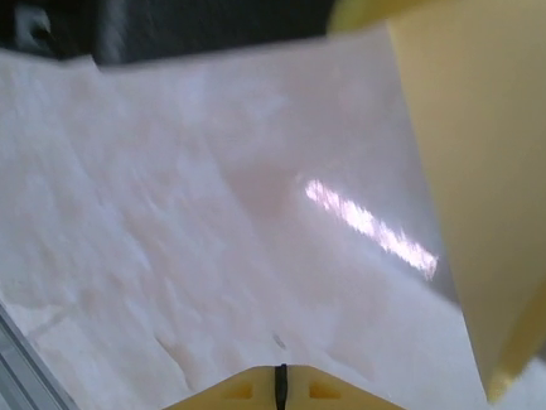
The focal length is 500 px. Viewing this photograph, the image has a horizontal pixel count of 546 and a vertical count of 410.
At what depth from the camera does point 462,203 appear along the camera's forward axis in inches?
4.12

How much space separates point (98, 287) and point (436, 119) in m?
0.160

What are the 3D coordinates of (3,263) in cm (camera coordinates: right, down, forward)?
(-14.8, 3.2, 27.2)

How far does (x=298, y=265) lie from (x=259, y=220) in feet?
0.058

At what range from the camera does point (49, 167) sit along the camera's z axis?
217 millimetres

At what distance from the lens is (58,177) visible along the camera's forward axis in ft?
0.702

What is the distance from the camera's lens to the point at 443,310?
0.112 m

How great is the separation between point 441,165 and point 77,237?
6.41 inches

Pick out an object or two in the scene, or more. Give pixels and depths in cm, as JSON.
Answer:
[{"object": "sheet", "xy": [545, 150], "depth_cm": 9.2}, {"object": "aluminium rail", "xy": [3, 352], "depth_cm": 30.0}]

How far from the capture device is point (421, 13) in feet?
0.336

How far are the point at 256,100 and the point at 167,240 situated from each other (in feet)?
0.211

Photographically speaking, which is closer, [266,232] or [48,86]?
[266,232]

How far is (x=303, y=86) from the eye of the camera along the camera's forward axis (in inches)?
4.93

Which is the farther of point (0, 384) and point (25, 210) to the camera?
point (0, 384)

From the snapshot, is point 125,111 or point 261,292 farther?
point 125,111

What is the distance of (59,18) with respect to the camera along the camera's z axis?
0.076 metres

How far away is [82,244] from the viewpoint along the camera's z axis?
0.212 meters

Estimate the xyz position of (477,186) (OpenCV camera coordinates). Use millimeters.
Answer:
(42, -4, 102)
